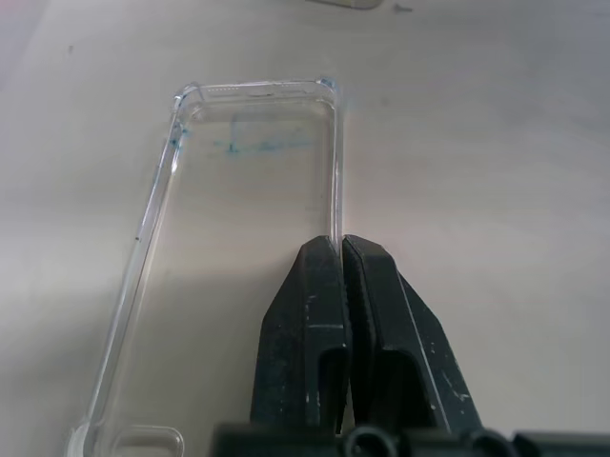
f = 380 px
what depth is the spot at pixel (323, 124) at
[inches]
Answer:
Somewhere near 4.9 in.
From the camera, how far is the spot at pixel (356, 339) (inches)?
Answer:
Roughly 2.7 in.
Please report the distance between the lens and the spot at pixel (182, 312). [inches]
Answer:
I'd say 4.0 in.
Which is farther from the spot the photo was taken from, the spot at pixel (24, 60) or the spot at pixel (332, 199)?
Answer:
The farther one is the spot at pixel (24, 60).
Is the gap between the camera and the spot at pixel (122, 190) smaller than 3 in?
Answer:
no
